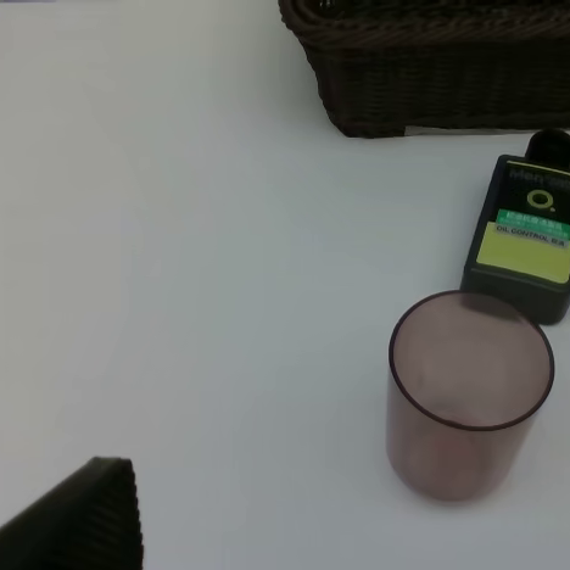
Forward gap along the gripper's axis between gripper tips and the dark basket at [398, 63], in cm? around 39.3 cm
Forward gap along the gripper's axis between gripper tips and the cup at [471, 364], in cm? around 21.7 cm
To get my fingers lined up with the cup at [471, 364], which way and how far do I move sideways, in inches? right: 2.1 in
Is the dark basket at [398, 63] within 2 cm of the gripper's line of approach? no
